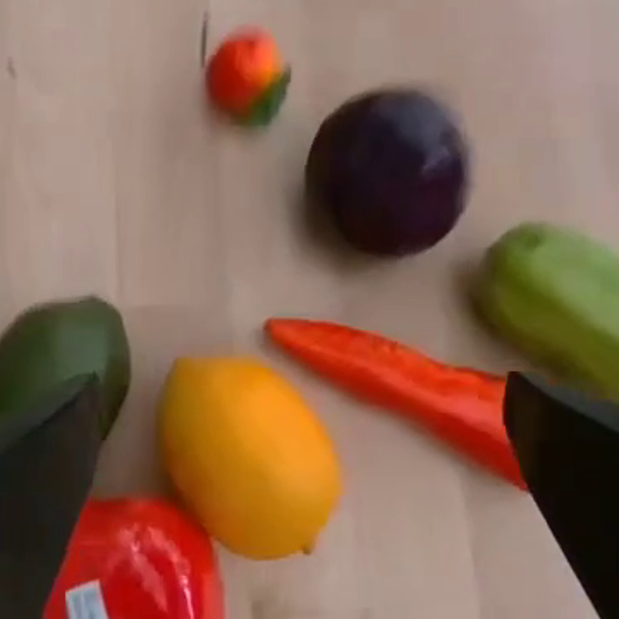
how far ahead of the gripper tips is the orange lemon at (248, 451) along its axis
5.6cm

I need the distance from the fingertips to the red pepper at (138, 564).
9.2cm

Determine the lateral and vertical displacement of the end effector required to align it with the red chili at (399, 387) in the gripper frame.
Right 4.9cm; down 4.6cm

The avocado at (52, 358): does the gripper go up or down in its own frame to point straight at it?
Down

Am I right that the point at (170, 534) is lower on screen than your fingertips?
Yes

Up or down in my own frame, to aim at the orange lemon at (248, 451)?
Down

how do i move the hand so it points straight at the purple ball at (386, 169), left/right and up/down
Right 3.9cm; up 3.3cm

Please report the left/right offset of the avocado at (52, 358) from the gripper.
Left 7.2cm

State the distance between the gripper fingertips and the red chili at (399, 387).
11.6cm

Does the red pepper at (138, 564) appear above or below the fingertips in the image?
Below

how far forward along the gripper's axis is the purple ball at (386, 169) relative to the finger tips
10.6cm

